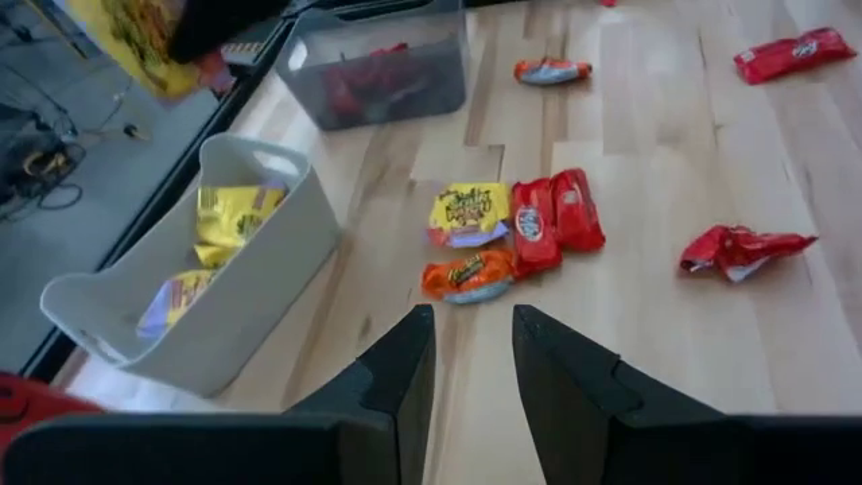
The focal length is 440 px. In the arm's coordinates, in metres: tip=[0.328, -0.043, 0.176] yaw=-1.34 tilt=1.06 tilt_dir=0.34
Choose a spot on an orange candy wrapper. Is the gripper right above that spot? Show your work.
Orange candy wrapper: at (472, 280)
Where the gripper would land: (518, 482)
Gap right in the image: about -0.016 m
Gap up in the image: about 0.128 m
Image right, in the arm's axes = (cos(yaw), sin(yaw)) = (cos(-1.34), sin(-1.34)) = (0.229, -0.973)
Image up, in the arm's axes = (-sin(yaw), cos(yaw)) = (0.973, 0.229)
Move = gap right * image right + gap up * image up = -0.016 * (0.229, -0.973) + 0.128 * (0.973, 0.229) = (0.121, 0.045) m
Target = tip + move = (0.328, -0.043) + (0.121, 0.045) = (0.449, 0.002) m
Distance to move = sqrt(0.121^2 + 0.045^2) = 0.129 m
Lined up (within 0.02 m)? 0.129 >= 0.02, so no
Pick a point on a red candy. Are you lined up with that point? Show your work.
Red candy: at (734, 249)
Where the gripper would land: (518, 482)
Gap right in the image: about 0.156 m
Gap up in the image: about 0.122 m
Image right, in the arm's axes = (cos(yaw), sin(yaw)) = (cos(-1.34), sin(-1.34)) = (0.229, -0.973)
Image up, in the arm's axes = (-sin(yaw), cos(yaw)) = (0.973, 0.229)
Move = gap right * image right + gap up * image up = 0.156 * (0.229, -0.973) + 0.122 * (0.973, 0.229) = (0.154, -0.124) m
Target = tip + move = (0.328, -0.043) + (0.154, -0.124) = (0.482, -0.167) m
Distance to move = sqrt(0.154^2 + (-0.124)^2) = 0.198 m
Lined up (within 0.02 m)? 0.198 >= 0.02, so no
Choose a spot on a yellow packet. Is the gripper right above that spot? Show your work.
Yellow packet: at (468, 216)
Where the gripper would land: (518, 482)
Gap right in the image: about -0.016 m
Gap up in the image: about 0.192 m
Image right, in the arm's axes = (cos(yaw), sin(yaw)) = (cos(-1.34), sin(-1.34)) = (0.229, -0.973)
Image up, in the arm's axes = (-sin(yaw), cos(yaw)) = (0.973, 0.229)
Move = gap right * image right + gap up * image up = -0.016 * (0.229, -0.973) + 0.192 * (0.973, 0.229) = (0.183, 0.060) m
Target = tip + move = (0.328, -0.043) + (0.183, 0.060) = (0.511, 0.017) m
Distance to move = sqrt(0.183^2 + 0.060^2) = 0.193 m
Lined up (within 0.02 m)? 0.193 >= 0.02, so no
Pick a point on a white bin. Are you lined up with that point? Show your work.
White bin: at (94, 303)
Where the gripper would land: (518, 482)
Gap right in the image: about -0.316 m
Gap up in the image: about 0.132 m
Image right, in the arm's axes = (cos(yaw), sin(yaw)) = (cos(-1.34), sin(-1.34)) = (0.229, -0.973)
Image up, in the arm's axes = (-sin(yaw), cos(yaw)) = (0.973, 0.229)
Move = gap right * image right + gap up * image up = -0.316 * (0.229, -0.973) + 0.132 * (0.973, 0.229) = (0.056, 0.338) m
Target = tip + move = (0.328, -0.043) + (0.056, 0.338) = (0.384, 0.295) m
Distance to move = sqrt(0.056^2 + 0.338^2) = 0.343 m
Lined up (within 0.02 m)? 0.343 >= 0.02, so no
